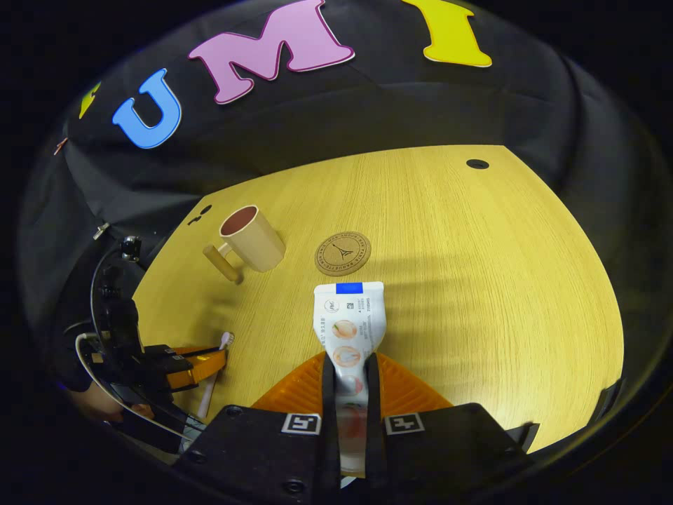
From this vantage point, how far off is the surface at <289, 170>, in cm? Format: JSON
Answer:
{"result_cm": 67}
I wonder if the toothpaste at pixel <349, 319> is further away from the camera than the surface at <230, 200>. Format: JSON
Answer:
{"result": false}
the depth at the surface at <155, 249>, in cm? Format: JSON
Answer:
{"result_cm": 92}
